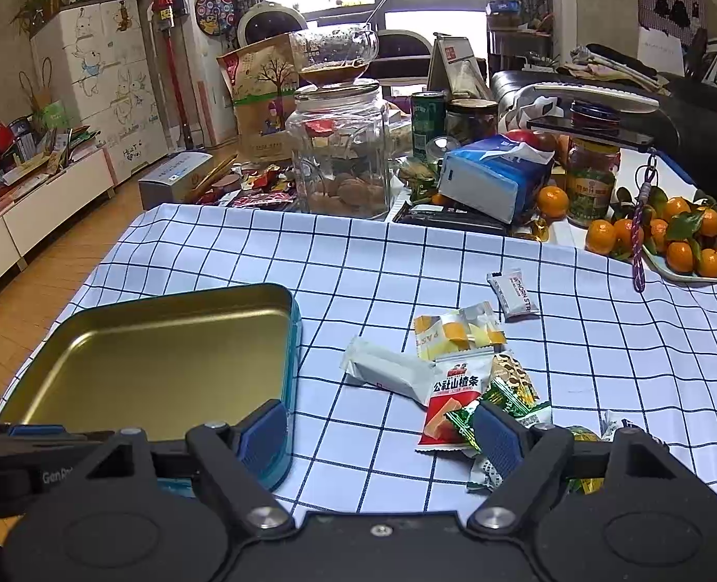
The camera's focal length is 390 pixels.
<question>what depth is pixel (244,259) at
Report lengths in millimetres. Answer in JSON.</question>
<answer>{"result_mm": 435}</answer>
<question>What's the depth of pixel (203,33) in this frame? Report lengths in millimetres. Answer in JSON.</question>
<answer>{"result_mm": 1966}</answer>
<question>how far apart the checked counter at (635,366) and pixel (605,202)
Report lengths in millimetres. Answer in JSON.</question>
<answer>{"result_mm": 257}</answer>
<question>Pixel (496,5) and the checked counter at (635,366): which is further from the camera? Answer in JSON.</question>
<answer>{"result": "pixel (496,5)"}</answer>
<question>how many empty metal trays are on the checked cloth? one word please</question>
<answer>one</answer>
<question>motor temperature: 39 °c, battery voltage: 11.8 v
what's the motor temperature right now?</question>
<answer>the motor temperature is 39 °c.</answer>
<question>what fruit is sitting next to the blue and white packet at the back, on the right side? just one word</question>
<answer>oranges</answer>
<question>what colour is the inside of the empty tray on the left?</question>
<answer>gold</answer>
